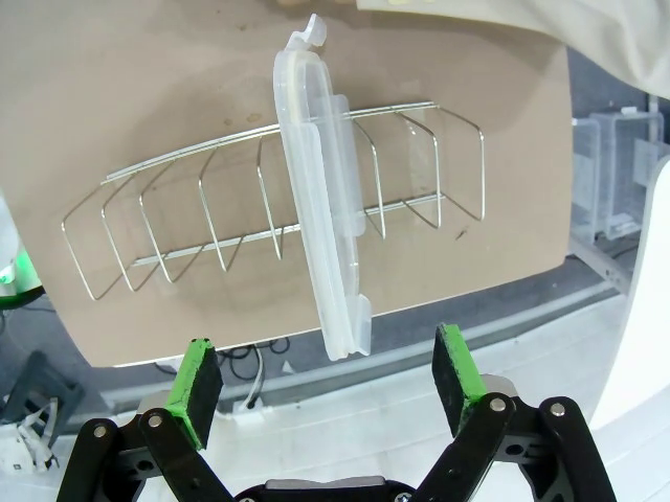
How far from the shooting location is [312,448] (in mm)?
1417

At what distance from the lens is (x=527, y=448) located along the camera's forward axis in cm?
8.8

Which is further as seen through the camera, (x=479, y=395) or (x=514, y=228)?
(x=514, y=228)

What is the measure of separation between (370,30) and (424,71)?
0.192 feet

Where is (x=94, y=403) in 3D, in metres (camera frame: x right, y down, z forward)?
(-1.292, 0.774, 1.622)

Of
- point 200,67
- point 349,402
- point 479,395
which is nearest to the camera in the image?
point 479,395

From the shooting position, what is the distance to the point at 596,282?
1571mm

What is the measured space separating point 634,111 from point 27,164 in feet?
6.039

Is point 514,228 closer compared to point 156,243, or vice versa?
point 156,243

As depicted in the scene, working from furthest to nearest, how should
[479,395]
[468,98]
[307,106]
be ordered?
[468,98], [307,106], [479,395]

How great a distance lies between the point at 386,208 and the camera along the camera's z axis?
34.2 centimetres

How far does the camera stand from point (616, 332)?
55.70 inches

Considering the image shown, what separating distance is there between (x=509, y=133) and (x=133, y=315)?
0.422 metres

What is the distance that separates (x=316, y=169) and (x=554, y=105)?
0.292 meters

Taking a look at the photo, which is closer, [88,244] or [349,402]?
[88,244]

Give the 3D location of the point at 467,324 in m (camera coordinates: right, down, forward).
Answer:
(0.568, 0.299, 1.602)

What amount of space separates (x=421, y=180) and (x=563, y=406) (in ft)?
0.891

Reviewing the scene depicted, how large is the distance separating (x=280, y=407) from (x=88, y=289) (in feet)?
4.749

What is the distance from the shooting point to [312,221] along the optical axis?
17.5cm

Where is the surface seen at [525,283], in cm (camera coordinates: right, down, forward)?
(81.7, 11.8, 153.5)

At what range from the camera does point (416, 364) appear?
1.687 m

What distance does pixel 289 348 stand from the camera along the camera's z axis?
68.54 inches

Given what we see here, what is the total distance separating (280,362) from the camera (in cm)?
174.3
